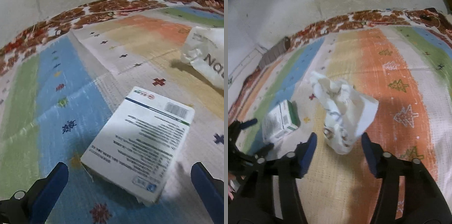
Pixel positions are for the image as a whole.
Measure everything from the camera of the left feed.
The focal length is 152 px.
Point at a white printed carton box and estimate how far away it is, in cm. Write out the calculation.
Location: (139, 142)
Edges: (109, 119), (174, 160)
Span in pixels = sqrt((174 - 109)^2 + (160 - 119)^2) = 77 px
Physical span ≈ 7.0 cm
Depth = focal length * physical span / span in pixels = 152 * 7.0 / 77 = 13.8 cm
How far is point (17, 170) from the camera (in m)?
0.163
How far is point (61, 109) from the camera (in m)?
0.221
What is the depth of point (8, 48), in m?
0.583
